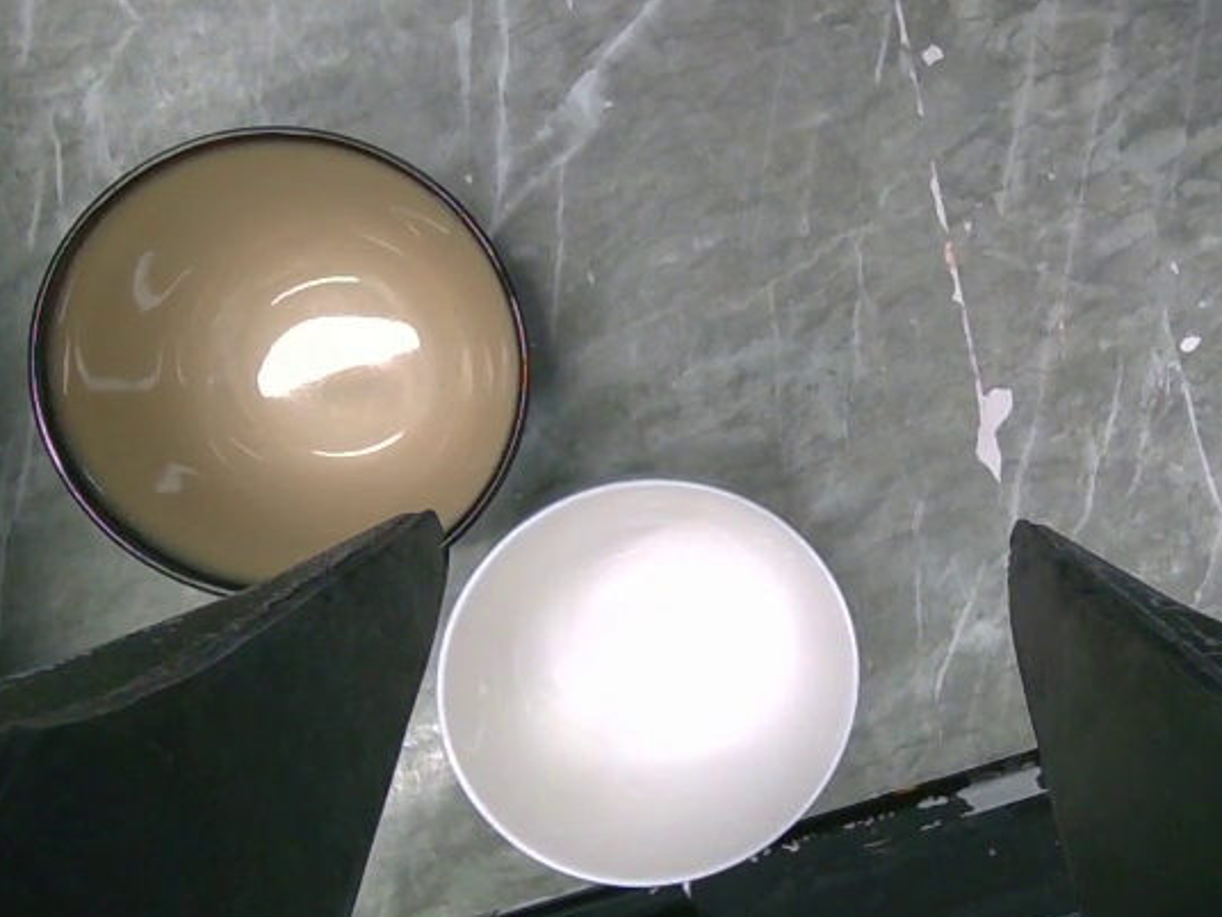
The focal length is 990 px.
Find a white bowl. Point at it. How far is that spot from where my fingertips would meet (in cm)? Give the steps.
Where the fingertips would meet: pixel (720, 541), depth ≈ 14.9 cm
White bowl: pixel (646, 642), depth ≈ 32.7 cm
Ahead = object depth - fingertip depth = 32.7 - 14.9 = 17.8 cm
Right of the fingertips ≈ -3.2 cm
Down from the fingertips ≈ 5.4 cm
Total distance = sqrt(ahead^2 + right^2 + down^2) = sqrt(17.8^2 + (-3.2)^2 + 5.4^2) = 18.9 cm
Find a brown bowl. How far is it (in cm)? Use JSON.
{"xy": [277, 379], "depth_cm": 30.0}
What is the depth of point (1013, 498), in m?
0.359
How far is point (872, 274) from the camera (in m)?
0.345
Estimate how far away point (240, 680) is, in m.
0.092
